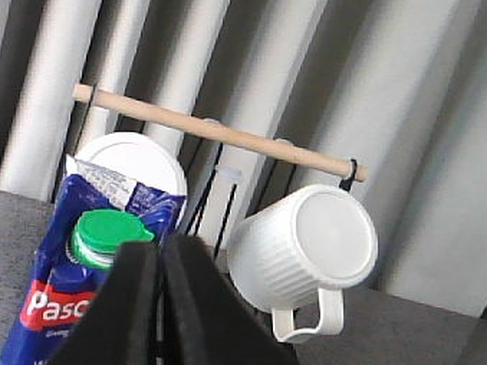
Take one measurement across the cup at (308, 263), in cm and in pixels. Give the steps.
Actual size ~ 9.4 cm
Endpoints: (275, 204), (342, 323)
Size in pixels = sqrt((342 - 275)**2 + (323 - 204)**2) = 137 px
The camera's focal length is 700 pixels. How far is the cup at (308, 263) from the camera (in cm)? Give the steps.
Depth = focal length * actual size / size in pixels = 700 * 9.4 / 137 = 48.0 cm
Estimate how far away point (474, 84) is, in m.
0.73
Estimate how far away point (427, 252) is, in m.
0.78
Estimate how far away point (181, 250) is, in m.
0.11
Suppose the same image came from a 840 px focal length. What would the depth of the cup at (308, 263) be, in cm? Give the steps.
Depth = focal length * actual size / size in pixels = 840 * 9.4 / 137 = 57.6 cm
